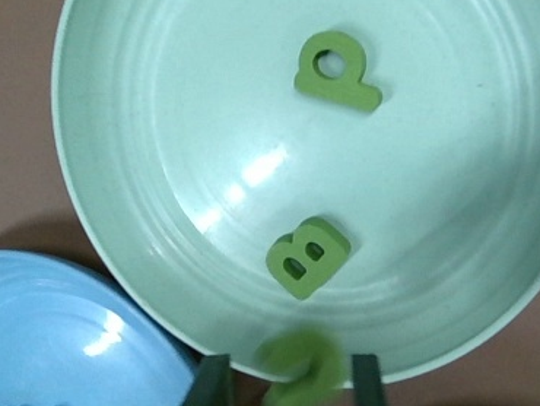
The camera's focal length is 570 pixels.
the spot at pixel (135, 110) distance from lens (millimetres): 239
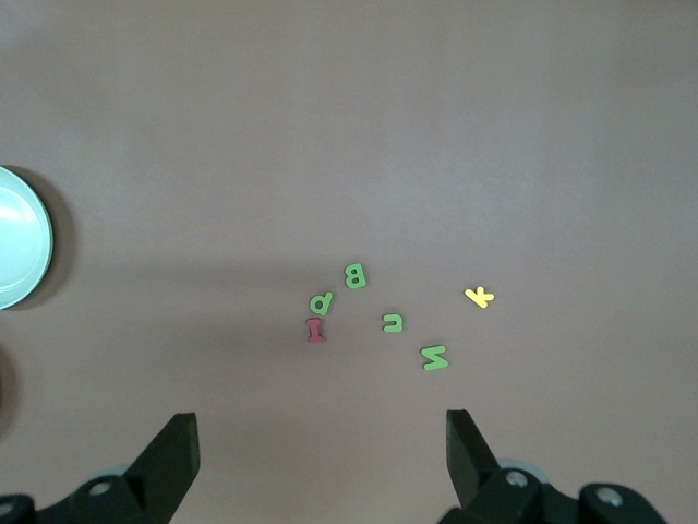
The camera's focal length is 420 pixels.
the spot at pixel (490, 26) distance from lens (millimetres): 525
